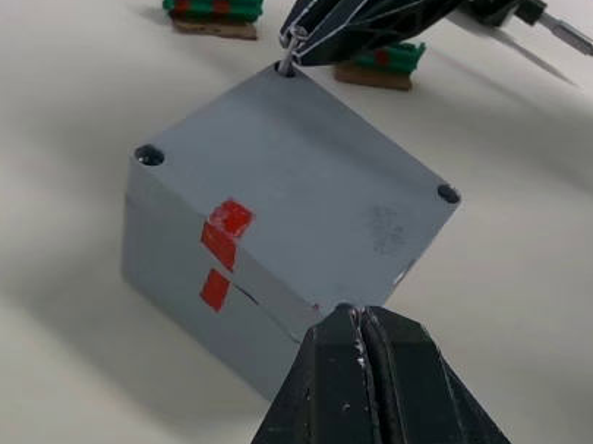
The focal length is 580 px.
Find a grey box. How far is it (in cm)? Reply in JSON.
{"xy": [276, 210], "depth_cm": 15.6}
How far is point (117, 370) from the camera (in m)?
0.17
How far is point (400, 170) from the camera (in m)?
0.18
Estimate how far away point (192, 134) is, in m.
0.16
